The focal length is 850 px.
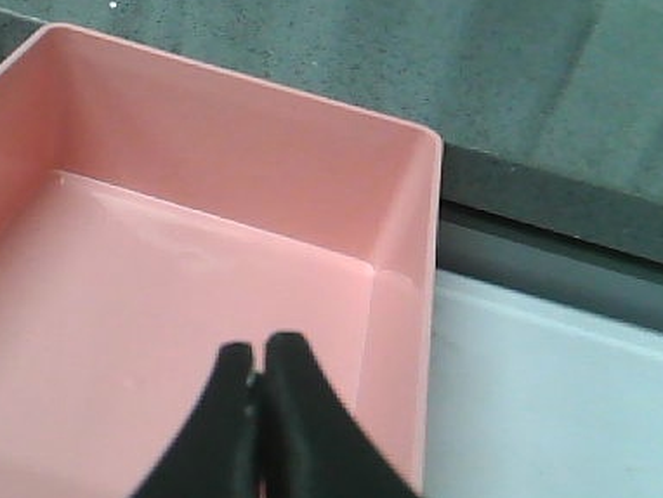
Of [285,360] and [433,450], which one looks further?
[433,450]

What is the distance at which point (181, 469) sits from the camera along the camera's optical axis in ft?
0.271

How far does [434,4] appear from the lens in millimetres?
674

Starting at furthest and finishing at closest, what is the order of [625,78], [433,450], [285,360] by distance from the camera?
[625,78], [433,450], [285,360]

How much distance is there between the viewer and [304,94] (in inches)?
19.00

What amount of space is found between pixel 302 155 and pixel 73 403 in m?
0.194

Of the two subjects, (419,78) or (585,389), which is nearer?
(585,389)

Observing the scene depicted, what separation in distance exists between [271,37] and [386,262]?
0.174 m

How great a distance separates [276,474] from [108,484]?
30.6 centimetres

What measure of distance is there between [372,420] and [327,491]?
32.9cm

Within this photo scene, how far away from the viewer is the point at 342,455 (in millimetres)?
85

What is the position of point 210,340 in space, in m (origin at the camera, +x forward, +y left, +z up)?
(0.456, 0.064, -0.049)

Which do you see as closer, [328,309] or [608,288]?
[328,309]

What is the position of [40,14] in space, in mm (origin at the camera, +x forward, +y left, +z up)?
(500, 178, 143)

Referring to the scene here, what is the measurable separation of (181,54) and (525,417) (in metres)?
0.288

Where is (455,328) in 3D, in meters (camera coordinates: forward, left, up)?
(0.523, -0.074, -0.047)

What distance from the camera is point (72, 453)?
38.2 centimetres

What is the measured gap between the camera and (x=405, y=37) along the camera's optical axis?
2.003 ft

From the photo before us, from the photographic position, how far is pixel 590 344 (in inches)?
21.42

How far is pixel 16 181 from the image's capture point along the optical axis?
48.2 cm

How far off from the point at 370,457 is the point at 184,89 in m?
0.428

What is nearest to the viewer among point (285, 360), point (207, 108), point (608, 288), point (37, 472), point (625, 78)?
point (285, 360)

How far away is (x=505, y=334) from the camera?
532 millimetres
